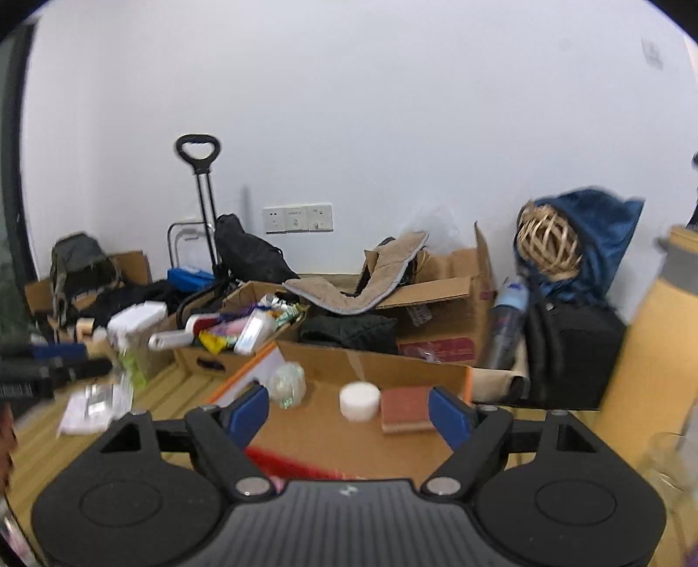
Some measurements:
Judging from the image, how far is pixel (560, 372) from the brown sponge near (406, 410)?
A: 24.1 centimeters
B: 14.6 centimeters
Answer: A: 24.1 centimeters
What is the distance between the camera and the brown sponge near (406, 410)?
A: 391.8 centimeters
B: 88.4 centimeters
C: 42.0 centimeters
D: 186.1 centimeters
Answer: C: 42.0 centimeters
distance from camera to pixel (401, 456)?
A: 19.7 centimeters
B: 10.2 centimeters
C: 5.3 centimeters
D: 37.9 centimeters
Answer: D: 37.9 centimeters
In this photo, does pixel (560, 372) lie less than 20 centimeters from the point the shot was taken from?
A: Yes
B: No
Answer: B: No
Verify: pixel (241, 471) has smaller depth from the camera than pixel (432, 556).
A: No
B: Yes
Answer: A: No
